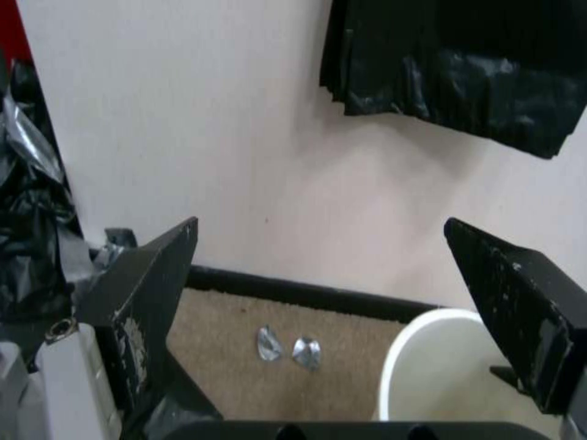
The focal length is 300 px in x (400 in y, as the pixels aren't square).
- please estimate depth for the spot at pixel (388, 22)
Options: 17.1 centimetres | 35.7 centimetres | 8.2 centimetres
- 35.7 centimetres
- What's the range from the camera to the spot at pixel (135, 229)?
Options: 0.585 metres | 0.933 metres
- 0.585 metres
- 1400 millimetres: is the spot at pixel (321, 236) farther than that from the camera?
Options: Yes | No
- No
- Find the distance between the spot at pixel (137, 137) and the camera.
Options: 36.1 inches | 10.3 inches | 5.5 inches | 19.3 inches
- 19.3 inches
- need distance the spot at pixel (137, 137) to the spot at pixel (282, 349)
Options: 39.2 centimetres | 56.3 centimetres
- 39.2 centimetres
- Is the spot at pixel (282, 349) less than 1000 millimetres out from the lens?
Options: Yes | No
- Yes
